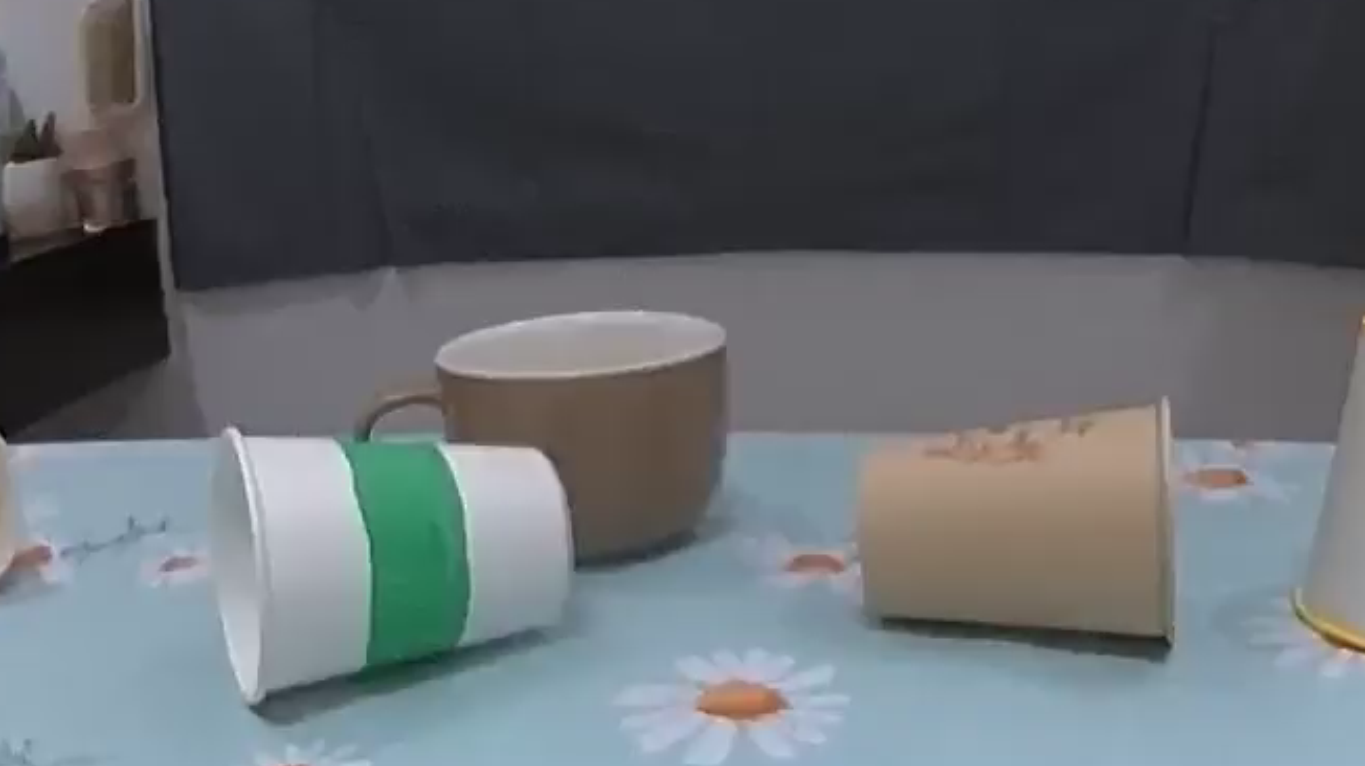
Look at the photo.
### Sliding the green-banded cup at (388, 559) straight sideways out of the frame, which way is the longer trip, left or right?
Right.

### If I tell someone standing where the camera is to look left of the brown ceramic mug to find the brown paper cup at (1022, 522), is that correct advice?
No.

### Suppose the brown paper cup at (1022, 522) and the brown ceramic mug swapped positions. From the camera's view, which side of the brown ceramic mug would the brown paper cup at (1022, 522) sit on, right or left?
Left.

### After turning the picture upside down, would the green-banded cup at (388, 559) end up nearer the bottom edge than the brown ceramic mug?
No.

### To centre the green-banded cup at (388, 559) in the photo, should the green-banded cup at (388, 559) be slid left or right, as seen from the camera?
Right.

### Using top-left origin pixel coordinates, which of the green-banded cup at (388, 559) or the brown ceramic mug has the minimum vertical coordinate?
The brown ceramic mug.

